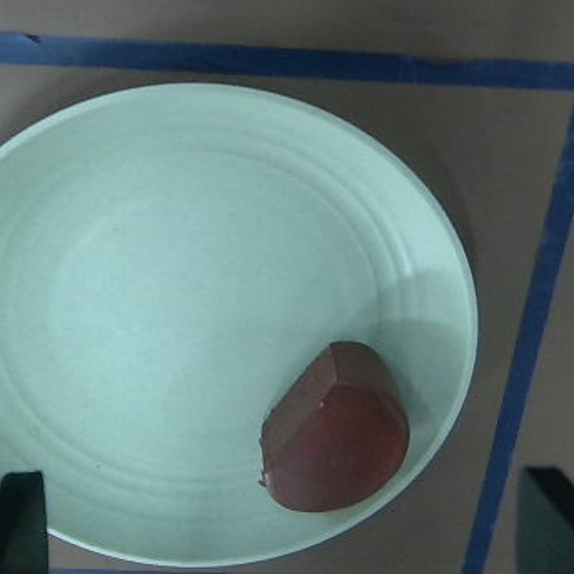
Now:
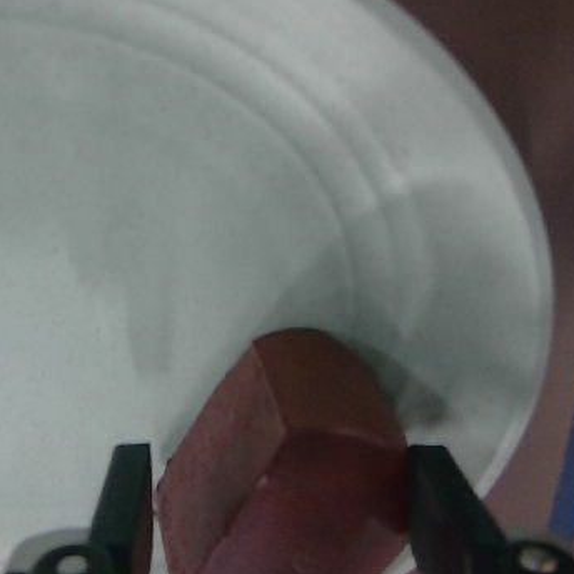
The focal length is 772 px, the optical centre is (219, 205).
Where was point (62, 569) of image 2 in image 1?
on the gripper
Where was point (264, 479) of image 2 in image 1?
[322, 404]
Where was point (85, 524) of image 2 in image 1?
[191, 456]
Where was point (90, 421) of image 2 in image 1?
[216, 381]
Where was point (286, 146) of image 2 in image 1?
[356, 239]
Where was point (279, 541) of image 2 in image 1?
[321, 446]
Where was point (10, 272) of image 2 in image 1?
[204, 280]
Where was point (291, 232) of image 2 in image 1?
[350, 286]
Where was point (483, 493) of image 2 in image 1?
[433, 455]
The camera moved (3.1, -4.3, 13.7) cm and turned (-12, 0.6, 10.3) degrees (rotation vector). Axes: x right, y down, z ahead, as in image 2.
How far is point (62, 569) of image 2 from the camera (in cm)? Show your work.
In image 1: it moves with the camera, so can't triangulate
Depth ~ 10.9 cm
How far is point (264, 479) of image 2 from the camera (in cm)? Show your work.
In image 1: (322, 404)
Lens distortion: small
Corrected for the turn = (322, 404) rotated by (12, -0.6, -10.3) degrees = (330, 219)
Shift in y = 219 - 479 = -260 px
Pixels from centre = 219 - 205 = 14 px
Depth = (focal length * move down - pixels from centre * move ahead) / shift = (772 * (-4.3) - 14 * 13.7) / (-260) = (-3319.6 - 191.8) / (-260) = -3511.4 / (-260) = 13.5 cm
